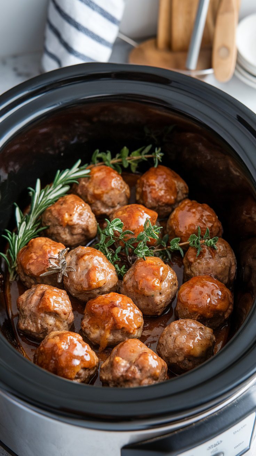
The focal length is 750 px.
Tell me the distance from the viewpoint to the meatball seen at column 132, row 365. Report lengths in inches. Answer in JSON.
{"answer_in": 18.8}
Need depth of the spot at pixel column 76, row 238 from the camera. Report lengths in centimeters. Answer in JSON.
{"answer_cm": 56.9}
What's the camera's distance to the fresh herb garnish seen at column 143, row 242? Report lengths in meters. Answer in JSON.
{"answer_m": 0.539}
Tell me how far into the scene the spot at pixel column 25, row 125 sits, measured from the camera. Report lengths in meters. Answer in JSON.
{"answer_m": 0.554}
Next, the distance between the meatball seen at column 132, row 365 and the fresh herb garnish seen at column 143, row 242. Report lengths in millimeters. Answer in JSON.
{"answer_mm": 100}
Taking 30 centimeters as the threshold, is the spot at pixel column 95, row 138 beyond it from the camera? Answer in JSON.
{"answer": true}
